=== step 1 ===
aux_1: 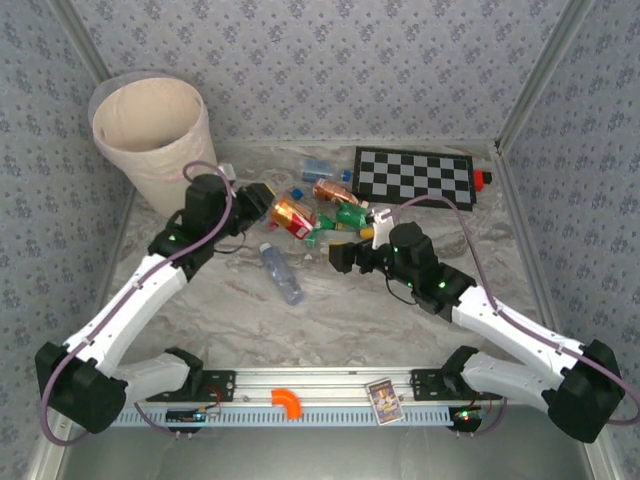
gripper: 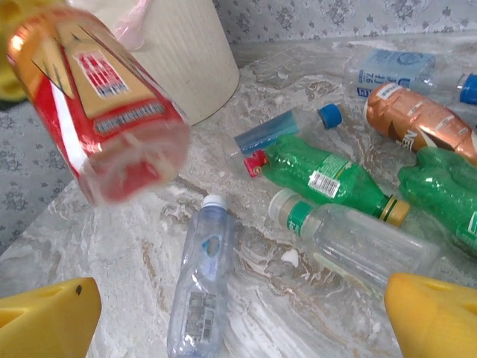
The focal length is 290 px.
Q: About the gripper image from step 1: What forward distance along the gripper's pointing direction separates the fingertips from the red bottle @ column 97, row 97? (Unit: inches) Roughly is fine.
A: 2in
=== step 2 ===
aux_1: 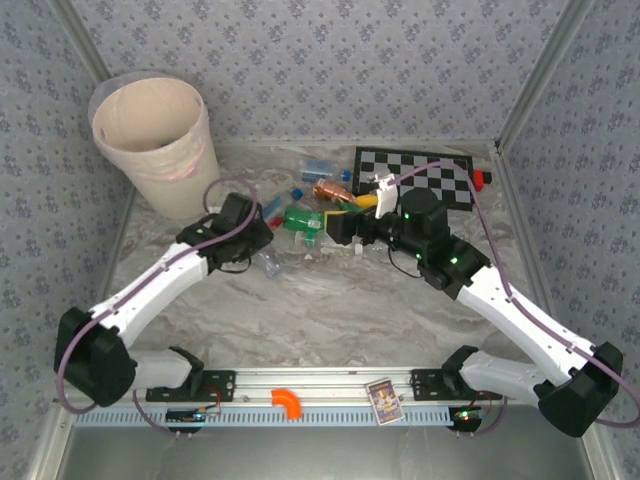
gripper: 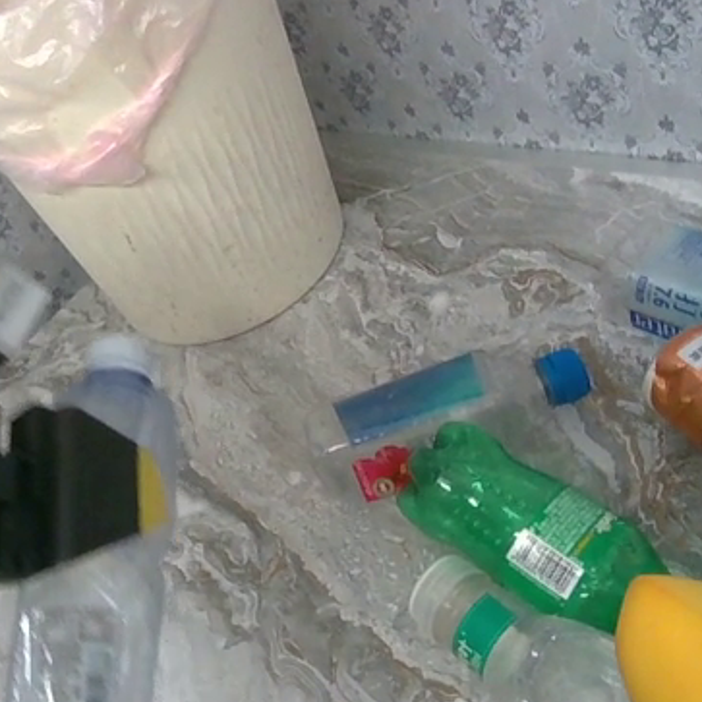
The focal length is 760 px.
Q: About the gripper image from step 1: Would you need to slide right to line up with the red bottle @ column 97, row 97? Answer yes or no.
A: No
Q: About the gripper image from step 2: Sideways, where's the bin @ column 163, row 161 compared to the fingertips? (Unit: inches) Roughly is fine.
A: Left by 2in
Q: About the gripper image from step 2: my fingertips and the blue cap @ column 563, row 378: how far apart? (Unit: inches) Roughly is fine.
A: 15in
